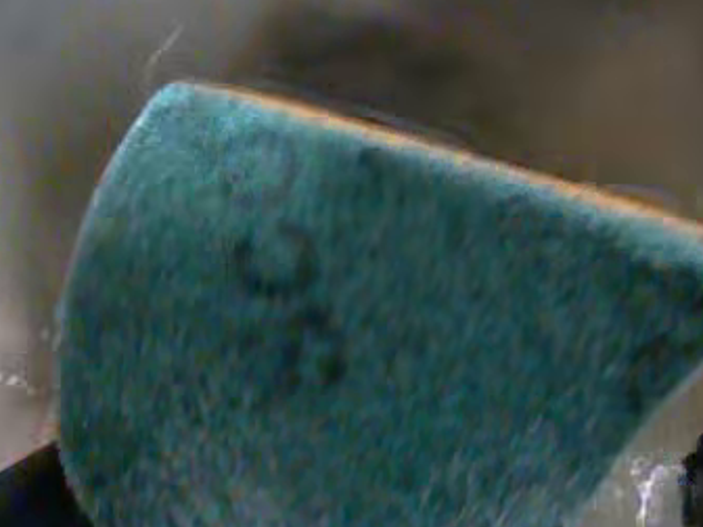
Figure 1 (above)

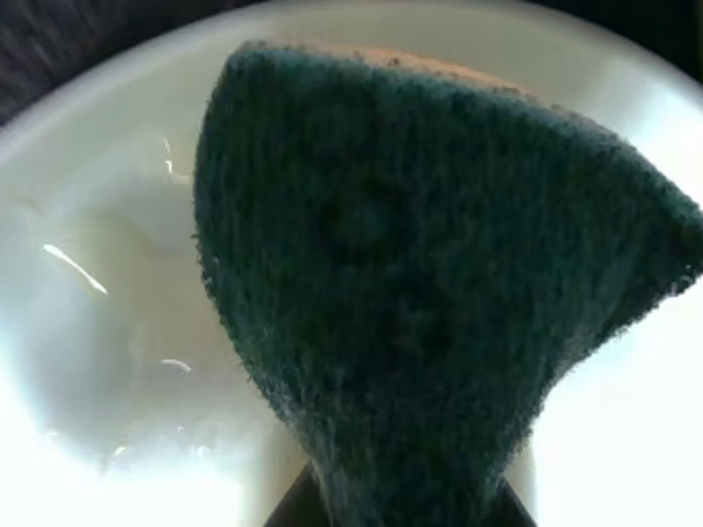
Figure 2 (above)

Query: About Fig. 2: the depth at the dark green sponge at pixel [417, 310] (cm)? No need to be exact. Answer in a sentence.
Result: The dark green sponge at pixel [417, 310] lies at roughly 7 cm from the camera.
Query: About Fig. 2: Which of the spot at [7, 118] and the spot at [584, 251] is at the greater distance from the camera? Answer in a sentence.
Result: Ranking the spot at [7, 118] and the spot at [584, 251] by depth, the farther comes out as the spot at [7, 118].
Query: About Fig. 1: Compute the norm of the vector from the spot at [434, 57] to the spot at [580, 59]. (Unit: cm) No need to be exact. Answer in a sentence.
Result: Between the spot at [434, 57] and the spot at [580, 59], the distance is 2 cm.
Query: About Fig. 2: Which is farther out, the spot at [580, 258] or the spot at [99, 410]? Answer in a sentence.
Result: Of the pair the spot at [580, 258] and the spot at [99, 410], the one farther out is the spot at [99, 410].
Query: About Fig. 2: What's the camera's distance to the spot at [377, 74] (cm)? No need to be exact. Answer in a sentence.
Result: Looking through the camera, the spot at [377, 74] is about 6 cm away.
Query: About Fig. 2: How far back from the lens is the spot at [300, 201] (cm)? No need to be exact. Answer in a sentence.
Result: The distance between the lens and the spot at [300, 201] is 7 cm.
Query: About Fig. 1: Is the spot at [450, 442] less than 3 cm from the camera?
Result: No
